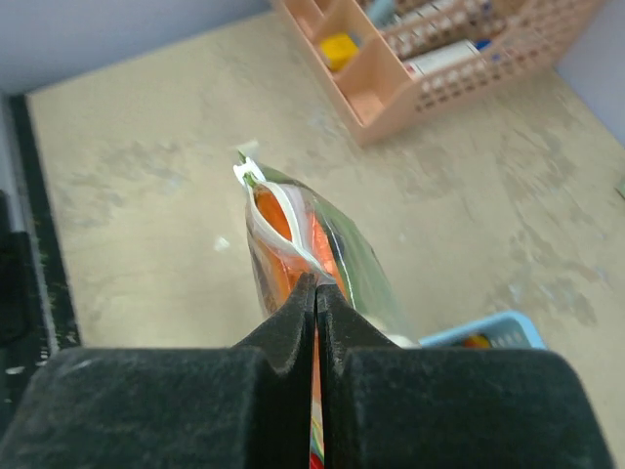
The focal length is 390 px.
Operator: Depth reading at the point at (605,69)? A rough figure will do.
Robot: 48 cm
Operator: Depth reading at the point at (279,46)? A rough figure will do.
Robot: 57 cm
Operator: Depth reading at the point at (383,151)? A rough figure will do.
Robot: 50 cm
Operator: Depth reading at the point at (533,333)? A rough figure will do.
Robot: 33 cm
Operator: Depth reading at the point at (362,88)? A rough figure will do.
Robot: 52 cm
